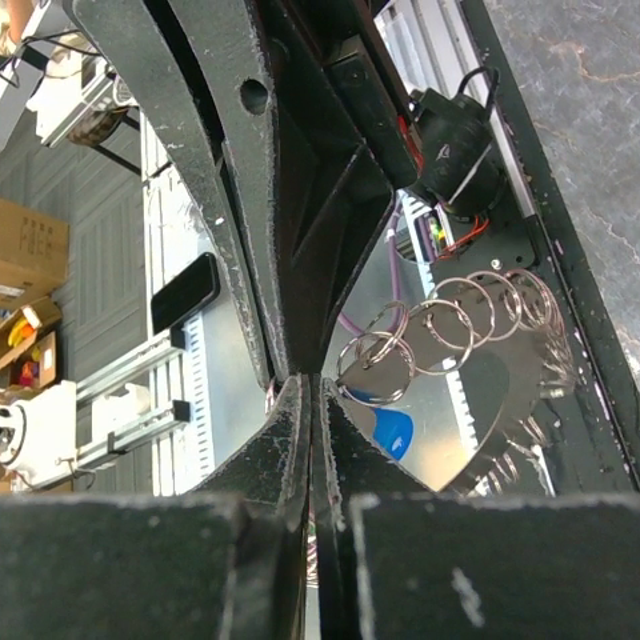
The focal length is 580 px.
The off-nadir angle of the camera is 41 deg.
